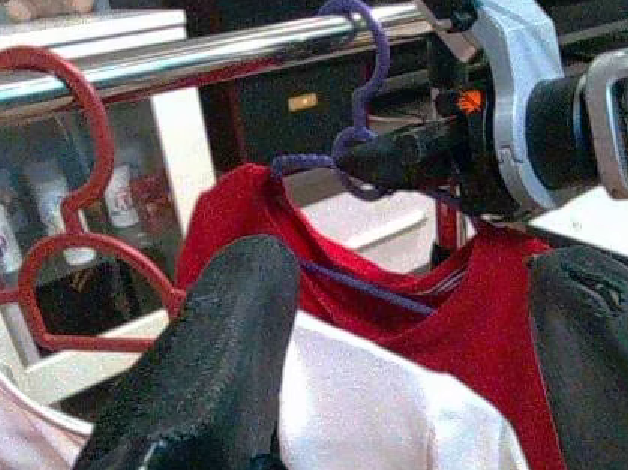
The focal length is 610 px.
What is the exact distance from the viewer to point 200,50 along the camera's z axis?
0.264 m

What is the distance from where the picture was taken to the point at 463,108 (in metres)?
0.260

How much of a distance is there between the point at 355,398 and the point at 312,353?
0.097ft

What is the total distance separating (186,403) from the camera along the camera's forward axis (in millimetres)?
64

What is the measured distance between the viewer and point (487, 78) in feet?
0.817

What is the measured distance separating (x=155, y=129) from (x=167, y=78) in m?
0.617

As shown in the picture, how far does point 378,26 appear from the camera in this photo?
0.944 ft

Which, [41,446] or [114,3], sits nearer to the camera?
[41,446]

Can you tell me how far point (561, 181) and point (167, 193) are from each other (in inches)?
28.69

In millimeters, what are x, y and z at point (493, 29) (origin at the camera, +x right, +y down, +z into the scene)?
(71, -82, 236)

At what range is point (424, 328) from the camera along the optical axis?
31.7 cm

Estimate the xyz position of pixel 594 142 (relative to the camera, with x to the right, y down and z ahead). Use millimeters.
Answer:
(106, -35, 222)

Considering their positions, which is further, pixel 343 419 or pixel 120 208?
pixel 120 208

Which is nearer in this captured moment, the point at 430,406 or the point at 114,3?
the point at 430,406

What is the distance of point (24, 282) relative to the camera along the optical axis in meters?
0.286

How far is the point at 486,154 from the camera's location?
0.254 m

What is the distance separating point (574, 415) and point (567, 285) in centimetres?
1.7

